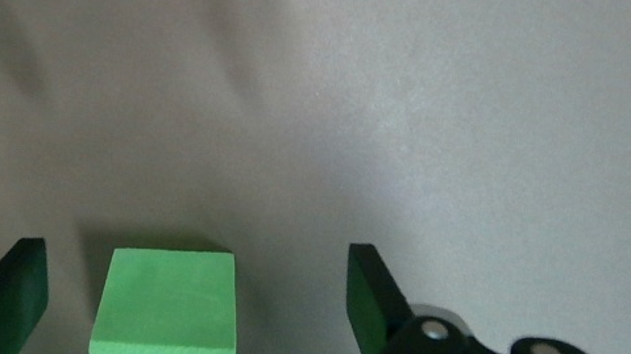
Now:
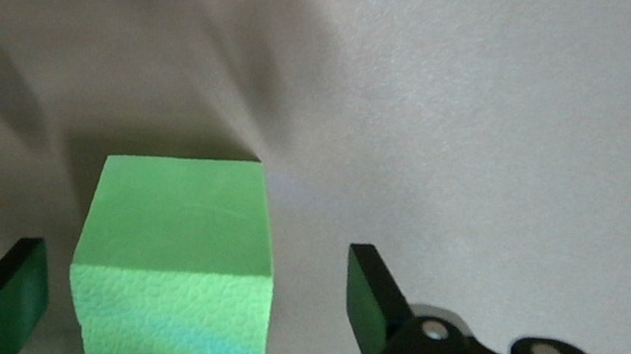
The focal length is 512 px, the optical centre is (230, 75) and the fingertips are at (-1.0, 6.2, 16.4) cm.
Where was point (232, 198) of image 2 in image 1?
[209, 284]
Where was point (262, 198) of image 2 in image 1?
[231, 284]
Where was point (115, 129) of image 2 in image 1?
[119, 228]
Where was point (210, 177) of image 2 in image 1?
[193, 266]
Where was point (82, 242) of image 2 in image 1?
[97, 323]
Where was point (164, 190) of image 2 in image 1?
[157, 278]
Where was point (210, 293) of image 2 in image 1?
out of view
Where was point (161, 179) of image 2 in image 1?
[155, 269]
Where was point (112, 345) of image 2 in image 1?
out of view
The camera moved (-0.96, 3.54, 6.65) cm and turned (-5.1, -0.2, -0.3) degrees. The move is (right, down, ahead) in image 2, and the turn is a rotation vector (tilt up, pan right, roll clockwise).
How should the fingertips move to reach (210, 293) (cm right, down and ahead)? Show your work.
In image 1: out of view, so can't triangulate
Depth ≈ 13.9 cm
Right of the camera = (x - centre x) · depth / focal length = (210 - 230) · 13.9 / 512 = -0.5 cm
Down from the camera = (y - centre y) · depth / focal length = (293 - 75) · 13.9 / 512 = 5.9 cm
Offset = (right, down, depth) - fingertips = (-0.5, 5.9, 13.9) - (-1.0, 6.2, 16.4) = (0.5, -0.3, -2.5) cm
Would the fingertips close on that exact spot? yes
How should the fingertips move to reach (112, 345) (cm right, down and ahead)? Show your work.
In image 1: out of view, so can't triangulate
Depth ≈ 14.9 cm
Right of the camera = (x - centre x) · depth / focal length = (112 - 230) · 14.9 / 512 = -3.4 cm
Down from the camera = (y - centre y) · depth / focal length = (345 - 75) · 14.9 / 512 = 7.9 cm
Offset = (right, down, depth) - fingertips = (-3.4, 7.9, 14.9) - (-1.0, 6.2, 16.4) = (-2.4, 1.7, -1.5) cm
Would the fingertips close on that exact spot? maybe
